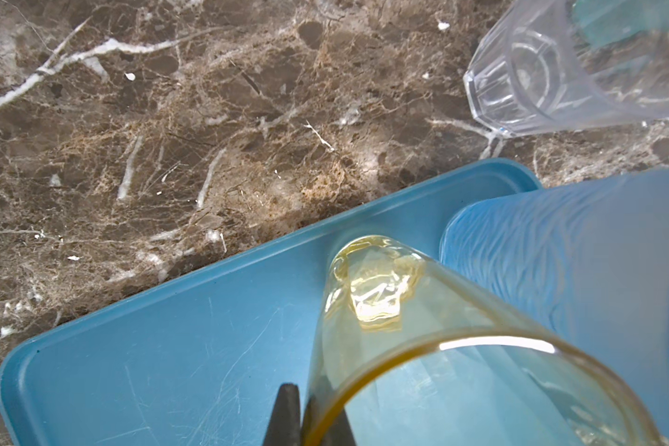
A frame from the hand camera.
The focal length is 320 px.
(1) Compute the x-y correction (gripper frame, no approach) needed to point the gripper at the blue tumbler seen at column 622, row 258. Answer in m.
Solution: The alignment correction needed for the blue tumbler seen at column 622, row 258 in the gripper's own frame is 0.088 m right and 0.041 m up.
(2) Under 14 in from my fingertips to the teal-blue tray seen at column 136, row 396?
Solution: Yes.
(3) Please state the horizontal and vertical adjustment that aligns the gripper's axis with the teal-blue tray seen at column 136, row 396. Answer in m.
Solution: It's 0.115 m left and 0.109 m down in the gripper's frame.
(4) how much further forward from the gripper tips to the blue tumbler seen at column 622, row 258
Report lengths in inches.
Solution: Around 0.4 in forward.
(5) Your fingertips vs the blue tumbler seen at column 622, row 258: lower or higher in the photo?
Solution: The fingertips are lower in the photo.
